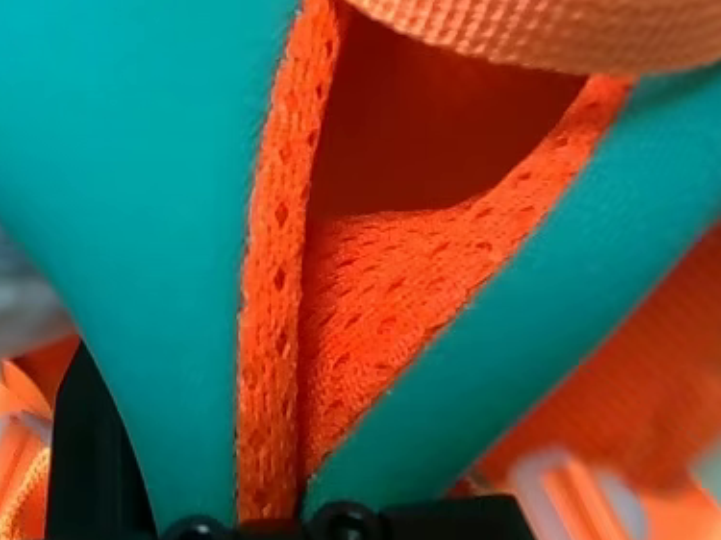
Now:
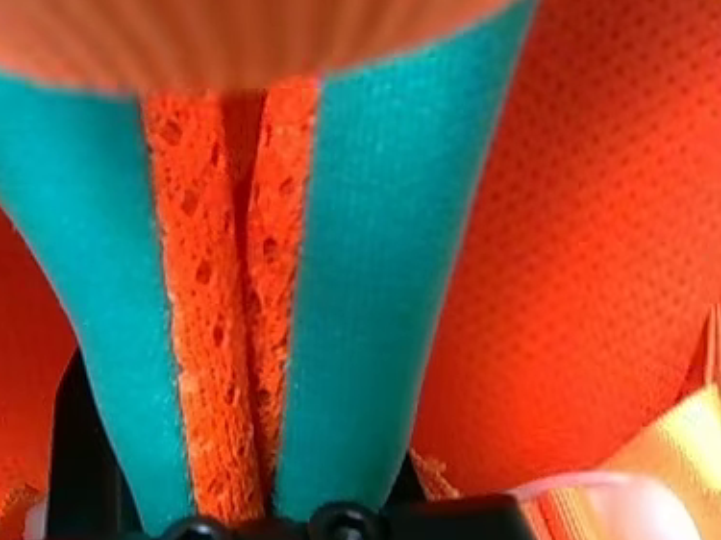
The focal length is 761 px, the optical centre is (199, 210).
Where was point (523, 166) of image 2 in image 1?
[562, 429]
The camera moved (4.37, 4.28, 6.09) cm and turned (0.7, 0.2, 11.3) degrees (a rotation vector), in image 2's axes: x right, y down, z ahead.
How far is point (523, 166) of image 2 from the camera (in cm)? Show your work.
Match in image 1: (562, 429)
Lens distortion: small
With the camera's turn undone = (562, 429) rotated by (-0.7, -0.2, -11.3) degrees = (597, 363)
Parallax in y = 363 - 166 = 197 px
Pixels from centre = 363 - 210 = 153 px
Depth = (focal length * move down - pixels from centre * move ahead) / parallax = (761 * 4.28 - 153 * 6.09) / 197 = (3257.08 - 931.77) / 197 = 2325.31 / 197 = 11.8 cm
